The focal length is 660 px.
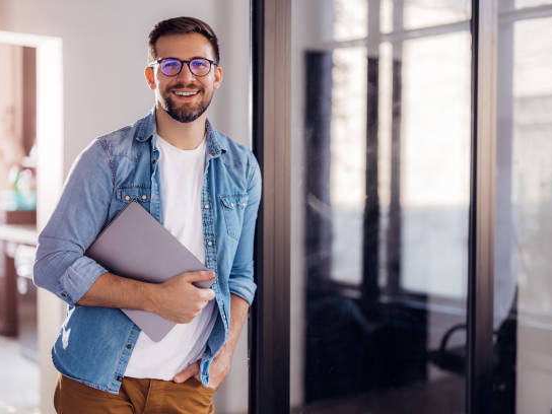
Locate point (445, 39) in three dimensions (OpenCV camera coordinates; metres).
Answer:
(0.85, -0.84, 3.27)

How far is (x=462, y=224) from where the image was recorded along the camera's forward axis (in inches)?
137

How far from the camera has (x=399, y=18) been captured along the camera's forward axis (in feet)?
10.7

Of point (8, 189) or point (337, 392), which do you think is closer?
point (337, 392)

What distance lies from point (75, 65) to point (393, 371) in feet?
7.81

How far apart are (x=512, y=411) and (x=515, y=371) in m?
0.19

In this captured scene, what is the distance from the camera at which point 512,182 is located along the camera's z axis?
10.4 ft

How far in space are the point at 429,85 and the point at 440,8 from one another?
402 mm

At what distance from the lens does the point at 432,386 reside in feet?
11.3

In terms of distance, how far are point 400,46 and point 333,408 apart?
185 cm

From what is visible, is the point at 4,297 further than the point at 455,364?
Yes

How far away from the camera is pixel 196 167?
141 cm

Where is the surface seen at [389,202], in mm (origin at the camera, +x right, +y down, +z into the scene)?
(625, -25, 3629)

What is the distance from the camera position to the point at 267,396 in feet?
6.43

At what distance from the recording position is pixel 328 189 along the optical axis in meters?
3.20

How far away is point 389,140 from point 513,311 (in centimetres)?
104

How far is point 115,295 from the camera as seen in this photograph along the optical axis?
4.13 feet

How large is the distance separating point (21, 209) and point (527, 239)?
323cm

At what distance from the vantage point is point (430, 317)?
369 centimetres

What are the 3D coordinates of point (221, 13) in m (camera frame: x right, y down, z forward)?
(-0.17, -0.61, 2.05)

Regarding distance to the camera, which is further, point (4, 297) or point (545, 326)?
point (4, 297)

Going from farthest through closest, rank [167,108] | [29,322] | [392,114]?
[29,322]
[392,114]
[167,108]

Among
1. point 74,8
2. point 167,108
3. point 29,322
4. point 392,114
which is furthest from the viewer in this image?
point 29,322
